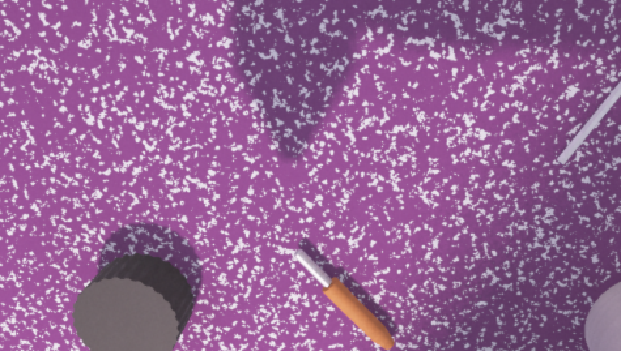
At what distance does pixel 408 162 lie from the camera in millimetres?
191

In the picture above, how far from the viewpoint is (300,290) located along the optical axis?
0.212 metres

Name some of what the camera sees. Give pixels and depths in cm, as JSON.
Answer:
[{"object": "cap", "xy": [134, 311], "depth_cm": 20.1}, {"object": "plug", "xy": [348, 303], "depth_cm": 20.4}]

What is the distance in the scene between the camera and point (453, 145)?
187 millimetres

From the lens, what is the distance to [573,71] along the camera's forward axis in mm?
174

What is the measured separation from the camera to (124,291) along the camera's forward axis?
0.651 feet

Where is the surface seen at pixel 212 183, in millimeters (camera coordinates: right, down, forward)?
(-35, 3, 201)

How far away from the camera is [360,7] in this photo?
175 millimetres

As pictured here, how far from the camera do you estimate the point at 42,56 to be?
19.2 centimetres

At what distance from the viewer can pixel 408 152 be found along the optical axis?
0.621 feet
